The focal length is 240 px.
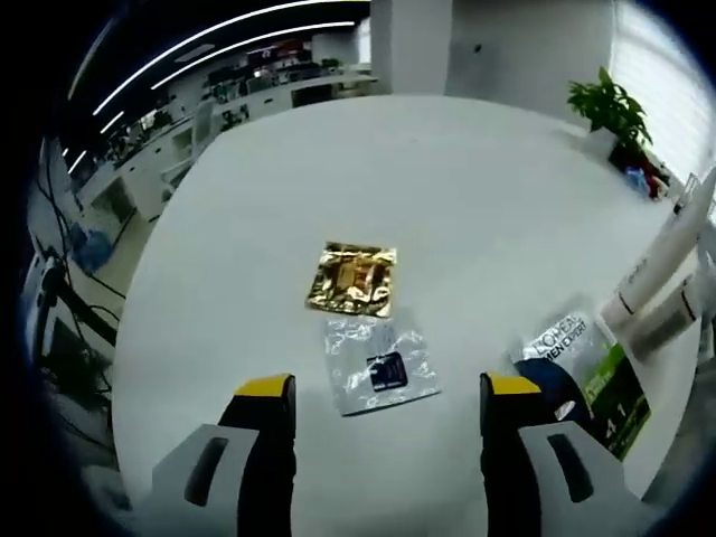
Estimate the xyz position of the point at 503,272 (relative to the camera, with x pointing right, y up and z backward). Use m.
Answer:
(0.105, 0.003, -0.184)

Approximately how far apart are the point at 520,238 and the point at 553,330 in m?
0.104

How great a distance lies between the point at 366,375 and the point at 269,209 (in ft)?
0.703

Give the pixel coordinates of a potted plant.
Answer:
(610, 107)

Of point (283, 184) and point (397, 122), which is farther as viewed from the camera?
point (397, 122)

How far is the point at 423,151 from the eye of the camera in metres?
0.335

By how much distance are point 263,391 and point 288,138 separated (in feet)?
1.644

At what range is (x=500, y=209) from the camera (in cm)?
24.1

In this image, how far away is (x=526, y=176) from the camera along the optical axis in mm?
305

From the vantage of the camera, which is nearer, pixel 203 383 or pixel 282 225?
pixel 203 383

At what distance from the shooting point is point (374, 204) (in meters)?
0.243

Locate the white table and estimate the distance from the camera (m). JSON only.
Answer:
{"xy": [449, 168], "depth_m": 0.300}

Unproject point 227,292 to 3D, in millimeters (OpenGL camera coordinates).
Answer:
(-134, -15, -175)

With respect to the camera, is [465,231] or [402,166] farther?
[402,166]

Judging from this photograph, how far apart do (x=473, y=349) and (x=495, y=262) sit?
8.6cm

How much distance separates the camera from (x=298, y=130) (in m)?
0.449

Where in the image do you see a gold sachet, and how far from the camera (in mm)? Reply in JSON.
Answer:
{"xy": [351, 276], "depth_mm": 184}

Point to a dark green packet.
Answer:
(582, 376)

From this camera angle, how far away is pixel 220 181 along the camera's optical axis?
314 mm

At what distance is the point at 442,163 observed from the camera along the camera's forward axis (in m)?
0.308

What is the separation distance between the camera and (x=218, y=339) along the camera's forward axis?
148mm

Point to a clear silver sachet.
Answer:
(382,364)
